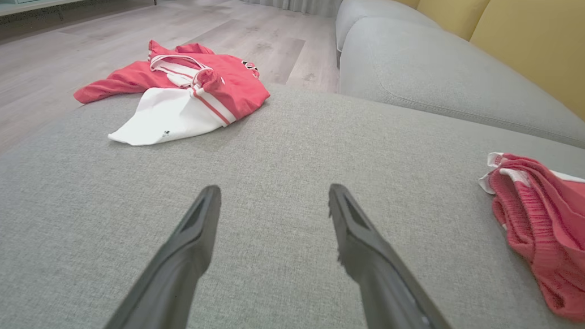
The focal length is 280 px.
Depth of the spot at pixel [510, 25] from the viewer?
118.7 cm
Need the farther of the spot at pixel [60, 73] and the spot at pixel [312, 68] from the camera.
The spot at pixel [312, 68]
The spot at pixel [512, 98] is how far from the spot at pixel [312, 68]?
124.2 cm
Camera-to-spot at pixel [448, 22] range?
172.1 cm
